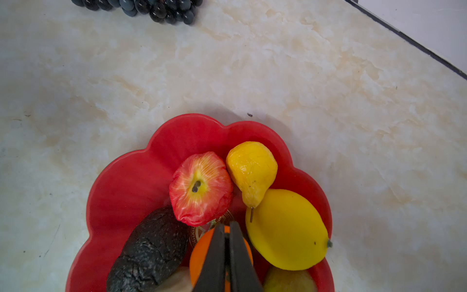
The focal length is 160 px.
Please work out how wide the apple is.
A: 6 cm B: 3 cm C: 4 cm D: 2 cm
Answer:
A
Which is nearer in depth, the red flower-shaped fruit bowl or the apple?
A: the apple B: the red flower-shaped fruit bowl
Answer:
A
depth of the avocado
A: 29 cm B: 14 cm
Answer:
B
